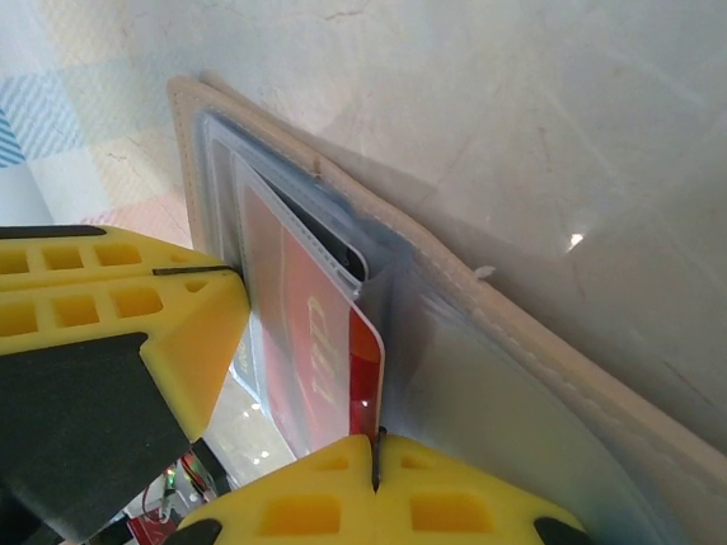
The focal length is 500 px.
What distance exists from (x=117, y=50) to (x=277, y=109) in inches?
3.63

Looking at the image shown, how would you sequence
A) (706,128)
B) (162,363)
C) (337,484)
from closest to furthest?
1. (706,128)
2. (337,484)
3. (162,363)

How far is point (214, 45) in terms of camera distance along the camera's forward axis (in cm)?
11.0

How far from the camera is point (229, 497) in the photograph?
68 millimetres

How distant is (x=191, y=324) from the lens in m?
0.111

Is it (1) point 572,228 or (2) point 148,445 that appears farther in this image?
(2) point 148,445

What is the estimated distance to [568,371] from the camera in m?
0.065

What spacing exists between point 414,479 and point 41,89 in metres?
0.314

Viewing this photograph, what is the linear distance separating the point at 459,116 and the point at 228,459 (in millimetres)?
318

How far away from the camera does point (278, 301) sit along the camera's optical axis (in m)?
0.108

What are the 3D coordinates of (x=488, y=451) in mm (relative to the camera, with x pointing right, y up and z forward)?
(21, -31, 85)

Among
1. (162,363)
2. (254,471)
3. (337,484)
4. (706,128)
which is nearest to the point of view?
(706,128)

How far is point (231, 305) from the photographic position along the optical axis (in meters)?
0.127

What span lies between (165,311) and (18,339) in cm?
2.7

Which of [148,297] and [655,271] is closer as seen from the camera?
[655,271]

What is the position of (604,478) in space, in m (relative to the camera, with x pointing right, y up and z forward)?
(0.032, -0.028, 0.066)

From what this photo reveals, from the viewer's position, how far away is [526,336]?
2.71 inches

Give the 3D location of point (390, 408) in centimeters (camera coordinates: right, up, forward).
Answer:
(0.6, -2.8, 10.4)

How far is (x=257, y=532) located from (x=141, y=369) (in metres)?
0.051

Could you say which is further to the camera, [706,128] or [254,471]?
[254,471]

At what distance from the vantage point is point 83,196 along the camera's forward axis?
0.324 metres

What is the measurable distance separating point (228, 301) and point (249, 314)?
1.1 cm

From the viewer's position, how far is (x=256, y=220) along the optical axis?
104 millimetres
